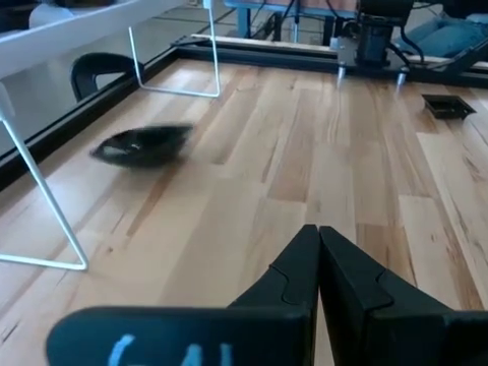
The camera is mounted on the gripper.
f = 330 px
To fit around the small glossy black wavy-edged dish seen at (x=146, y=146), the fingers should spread 4 centimeters.
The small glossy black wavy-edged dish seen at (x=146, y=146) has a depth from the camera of 33 centimeters.
